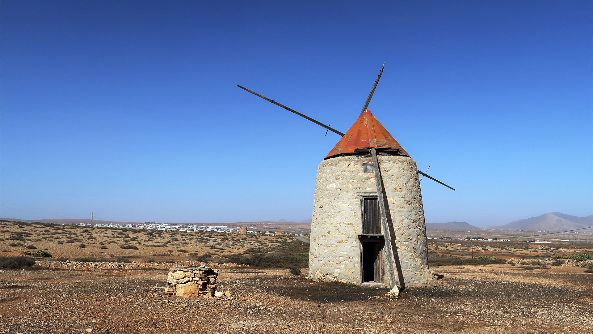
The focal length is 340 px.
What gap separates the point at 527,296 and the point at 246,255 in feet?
64.7

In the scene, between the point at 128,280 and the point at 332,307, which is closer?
the point at 332,307

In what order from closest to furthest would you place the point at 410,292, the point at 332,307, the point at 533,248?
the point at 332,307 → the point at 410,292 → the point at 533,248

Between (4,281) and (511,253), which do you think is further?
(511,253)

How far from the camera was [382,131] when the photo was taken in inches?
536

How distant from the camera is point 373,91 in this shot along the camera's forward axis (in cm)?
1462

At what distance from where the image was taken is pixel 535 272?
18594 millimetres

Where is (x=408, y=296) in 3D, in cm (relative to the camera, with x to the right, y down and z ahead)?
(329, 381, 1015)

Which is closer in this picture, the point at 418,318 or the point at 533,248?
the point at 418,318

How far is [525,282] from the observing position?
13.9m

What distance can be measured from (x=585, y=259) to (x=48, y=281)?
34.6m

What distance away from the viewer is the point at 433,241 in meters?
64.0

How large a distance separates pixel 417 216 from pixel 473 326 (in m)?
5.14

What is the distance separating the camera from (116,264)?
17078 mm

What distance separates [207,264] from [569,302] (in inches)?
650

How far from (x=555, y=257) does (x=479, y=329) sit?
2664 cm

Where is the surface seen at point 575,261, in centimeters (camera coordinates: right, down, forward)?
(2043, 689, 2522)

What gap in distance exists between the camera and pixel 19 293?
29.8 ft

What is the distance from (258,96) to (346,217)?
6.71 meters

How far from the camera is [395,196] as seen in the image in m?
12.1

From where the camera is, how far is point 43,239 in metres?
28.5

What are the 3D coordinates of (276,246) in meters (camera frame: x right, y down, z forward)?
(-2.28, 8.93, 38.84)

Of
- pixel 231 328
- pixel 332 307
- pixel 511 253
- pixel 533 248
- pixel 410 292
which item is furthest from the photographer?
pixel 533 248
